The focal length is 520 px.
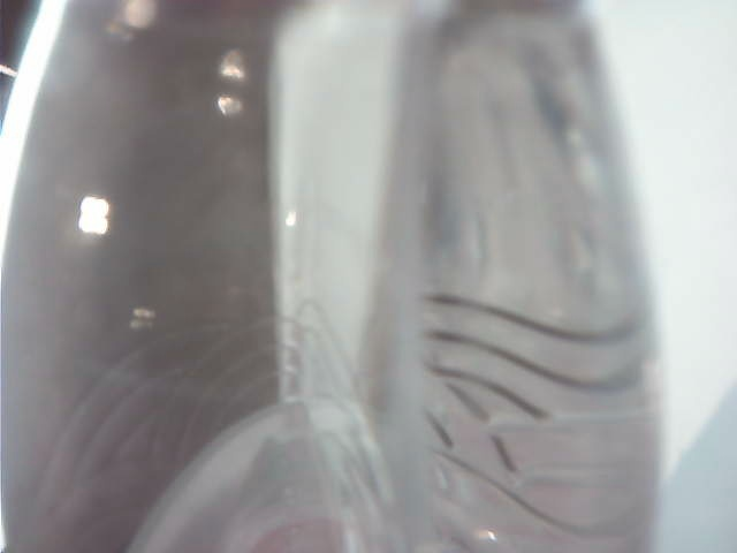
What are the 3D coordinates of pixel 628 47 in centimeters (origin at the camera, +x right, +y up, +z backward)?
(8.5, 7.8, -17.8)

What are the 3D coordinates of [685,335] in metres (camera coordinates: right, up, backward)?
(0.097, -0.018, -0.165)

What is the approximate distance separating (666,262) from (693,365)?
0.110ft

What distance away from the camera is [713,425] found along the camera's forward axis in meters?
0.158

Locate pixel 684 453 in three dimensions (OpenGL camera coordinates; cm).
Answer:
(9.9, -5.7, -17.0)

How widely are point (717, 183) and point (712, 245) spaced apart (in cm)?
1.8

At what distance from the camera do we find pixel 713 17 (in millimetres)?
145

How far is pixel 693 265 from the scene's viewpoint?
160 millimetres

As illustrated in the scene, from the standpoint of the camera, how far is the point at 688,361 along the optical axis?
0.543ft

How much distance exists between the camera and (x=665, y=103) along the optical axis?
165mm

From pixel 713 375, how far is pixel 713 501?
4.0 cm

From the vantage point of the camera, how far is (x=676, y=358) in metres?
0.169

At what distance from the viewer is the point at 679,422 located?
17.0 centimetres

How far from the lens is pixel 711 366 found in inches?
6.18

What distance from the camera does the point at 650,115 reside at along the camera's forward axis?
17.2 cm

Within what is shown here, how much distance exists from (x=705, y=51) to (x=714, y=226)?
50 mm
